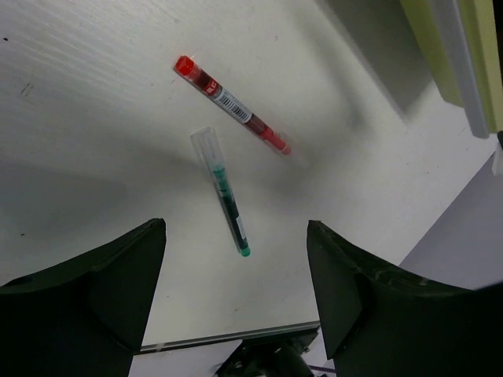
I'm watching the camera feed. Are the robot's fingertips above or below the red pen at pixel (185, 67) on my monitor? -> In the picture, the robot's fingertips are below the red pen at pixel (185, 67).
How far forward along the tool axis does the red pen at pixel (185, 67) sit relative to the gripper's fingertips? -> 7.4 centimetres ahead.
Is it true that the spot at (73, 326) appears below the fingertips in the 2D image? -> Yes.
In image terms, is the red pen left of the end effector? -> Yes
